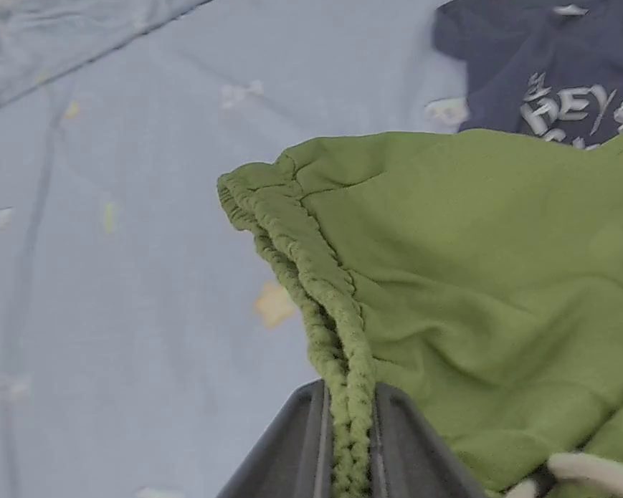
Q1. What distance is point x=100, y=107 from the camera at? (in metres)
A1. around 0.462 metres

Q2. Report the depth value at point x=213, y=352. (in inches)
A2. around 11.8 inches

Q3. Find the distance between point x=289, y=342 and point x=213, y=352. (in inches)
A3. around 2.6 inches

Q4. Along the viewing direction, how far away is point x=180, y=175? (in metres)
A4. around 0.371 metres

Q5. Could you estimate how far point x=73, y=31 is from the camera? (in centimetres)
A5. around 52.9 centimetres

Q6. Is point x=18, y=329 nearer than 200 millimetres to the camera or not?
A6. no

